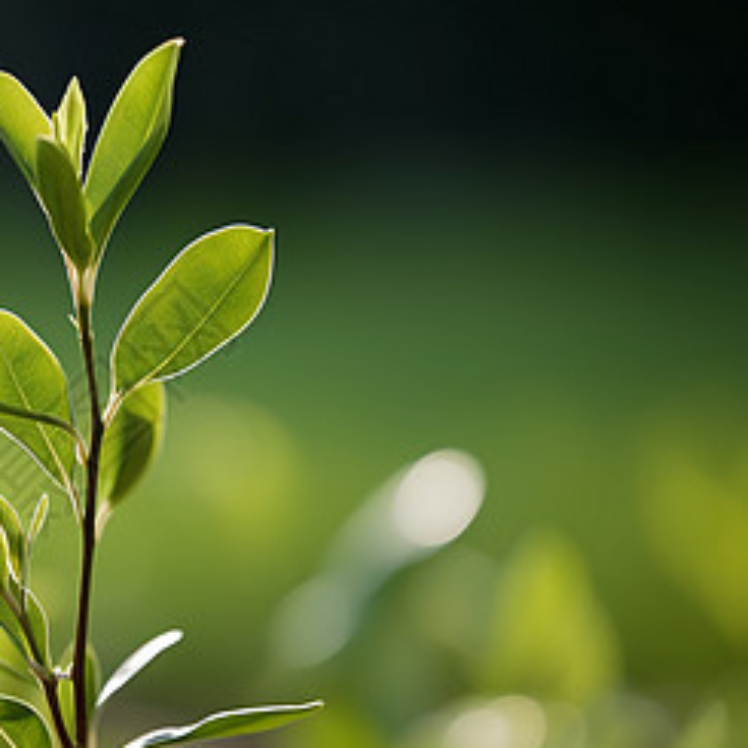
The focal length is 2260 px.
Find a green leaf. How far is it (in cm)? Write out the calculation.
Position in the image: (129, 138)
Opposite edges: (96, 248), (169, 41)
Span in pixels = √((169 − 96)² + (248 − 41)²) = 219 px
Actual span ≈ 3.0 cm
Depth = focal length × actual span / span in pixels = 2260 × 3.0 / 219 = 31.0 cm
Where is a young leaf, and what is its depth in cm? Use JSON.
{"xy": [212, 731], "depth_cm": 30.5}
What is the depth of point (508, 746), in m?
0.451
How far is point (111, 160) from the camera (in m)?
0.311
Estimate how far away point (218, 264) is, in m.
0.304
